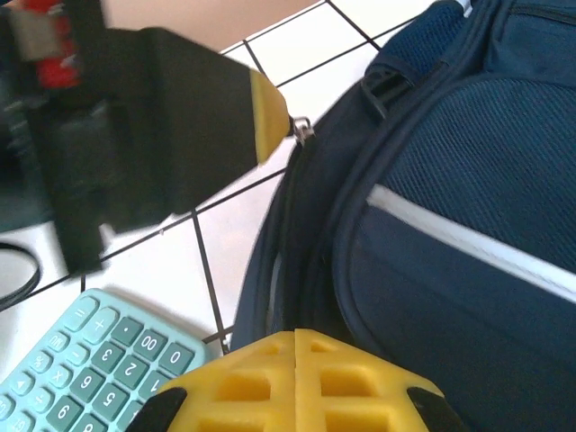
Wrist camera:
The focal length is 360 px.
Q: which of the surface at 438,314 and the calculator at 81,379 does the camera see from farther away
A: The calculator at 81,379
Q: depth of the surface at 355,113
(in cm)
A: 19.3 cm
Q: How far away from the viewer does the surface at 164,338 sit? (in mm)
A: 211 mm
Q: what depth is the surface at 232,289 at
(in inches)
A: 9.0 in
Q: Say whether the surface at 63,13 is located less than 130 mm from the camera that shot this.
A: Yep
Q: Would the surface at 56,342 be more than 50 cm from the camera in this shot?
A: Nope
